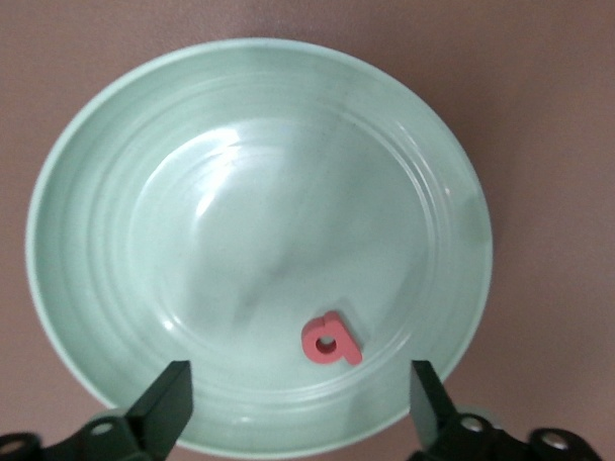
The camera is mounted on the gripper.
Euclidean distance to the pale mint-green plate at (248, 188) from fingertips: 8.3 centimeters
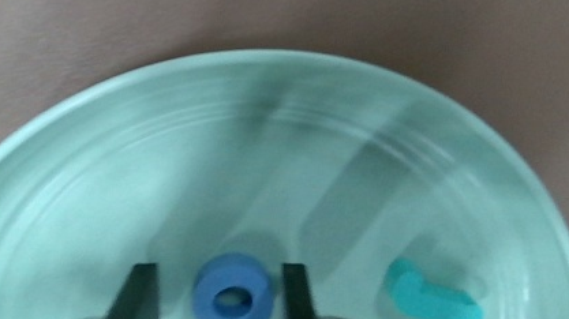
Euclidean distance to the pale mint-green plate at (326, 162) from fingertips: 5.3 centimeters
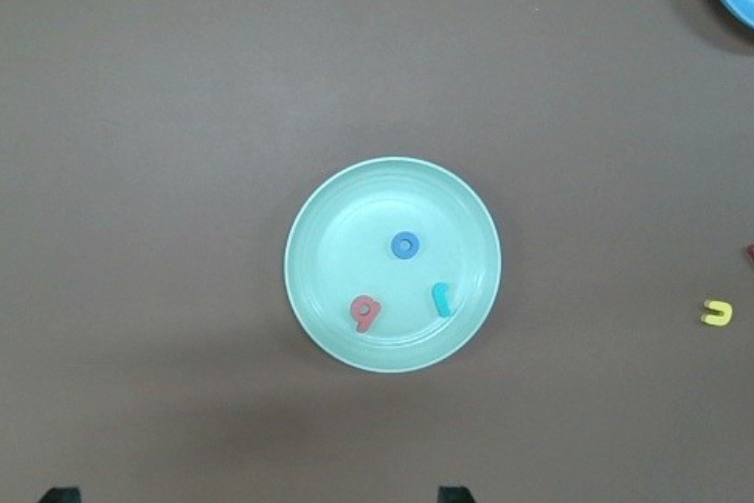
Euclidean distance to the pale mint-green plate at (342, 258) from fingertips: 41.1 centimeters
